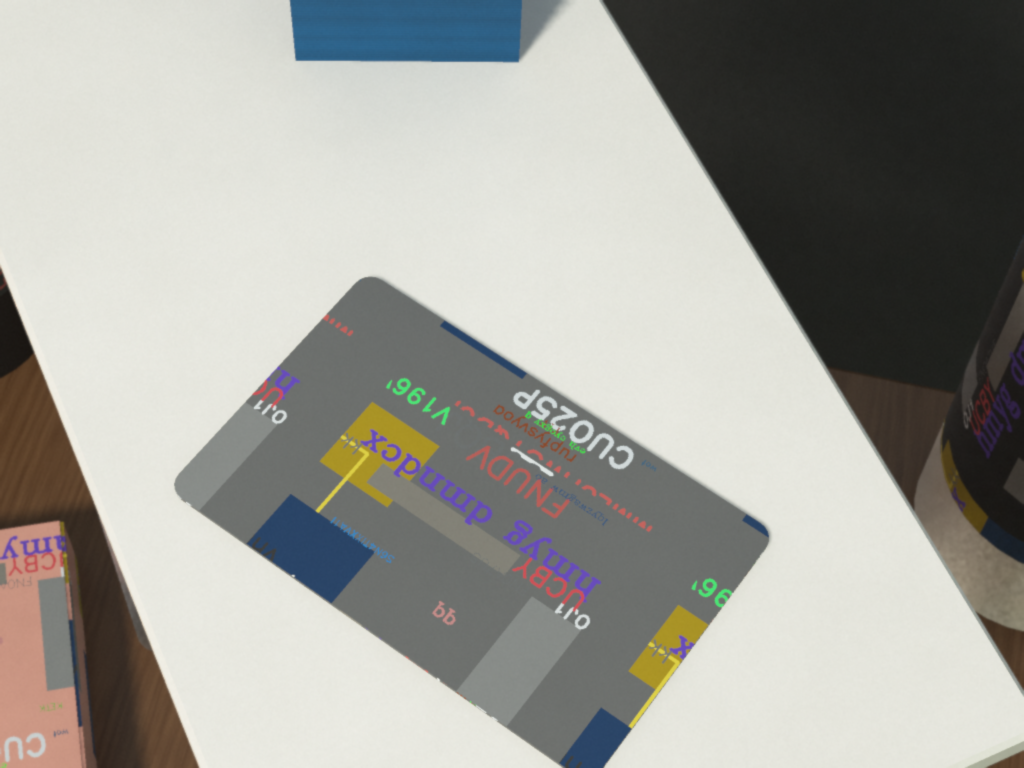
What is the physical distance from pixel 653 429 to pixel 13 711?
287 millimetres

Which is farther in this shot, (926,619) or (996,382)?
(996,382)

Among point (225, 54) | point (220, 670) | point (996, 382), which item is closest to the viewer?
point (220, 670)

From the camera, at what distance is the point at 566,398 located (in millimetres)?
355

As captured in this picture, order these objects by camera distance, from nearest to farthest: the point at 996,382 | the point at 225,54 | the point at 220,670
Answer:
1. the point at 220,670
2. the point at 225,54
3. the point at 996,382

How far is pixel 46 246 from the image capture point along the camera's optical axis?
368mm

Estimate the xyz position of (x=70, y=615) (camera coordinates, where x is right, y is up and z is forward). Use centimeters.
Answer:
(-12.6, -6.6, 59.1)

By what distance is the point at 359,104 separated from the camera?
0.386 meters

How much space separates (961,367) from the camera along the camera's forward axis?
1172 mm

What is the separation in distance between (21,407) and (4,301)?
0.040 m

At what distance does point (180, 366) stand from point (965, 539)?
317mm

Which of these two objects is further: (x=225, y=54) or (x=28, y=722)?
(x=28, y=722)

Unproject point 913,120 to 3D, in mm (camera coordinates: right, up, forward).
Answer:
(194, 127, 999)

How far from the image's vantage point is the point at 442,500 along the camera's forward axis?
1.130 ft

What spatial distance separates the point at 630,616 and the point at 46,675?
0.954 ft

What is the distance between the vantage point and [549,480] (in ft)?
1.138

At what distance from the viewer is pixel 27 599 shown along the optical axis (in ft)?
1.941

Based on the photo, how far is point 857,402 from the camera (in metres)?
0.664

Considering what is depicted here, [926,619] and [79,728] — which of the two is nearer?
[926,619]

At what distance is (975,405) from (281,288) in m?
0.267

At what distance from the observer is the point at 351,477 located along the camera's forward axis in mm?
346

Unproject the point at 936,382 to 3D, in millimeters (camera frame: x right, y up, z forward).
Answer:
(244, 1, 1191)

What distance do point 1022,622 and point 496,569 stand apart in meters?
0.326
